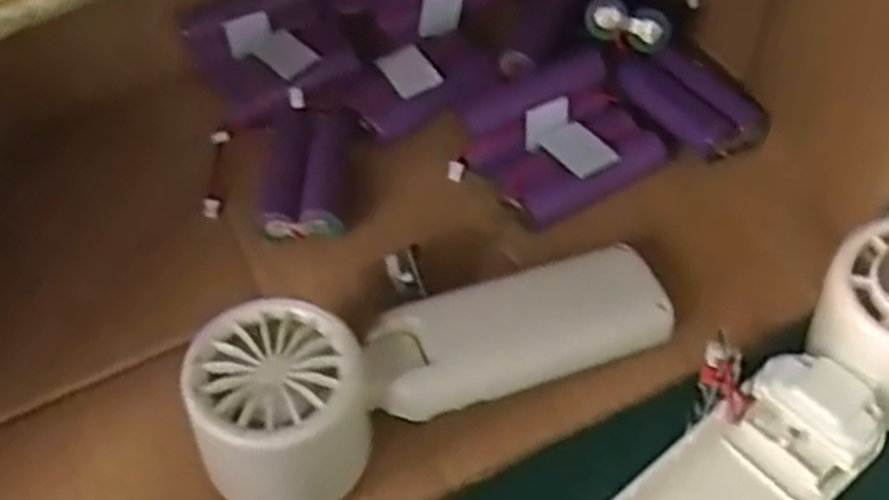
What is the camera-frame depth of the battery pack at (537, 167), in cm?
38.6
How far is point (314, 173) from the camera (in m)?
0.382
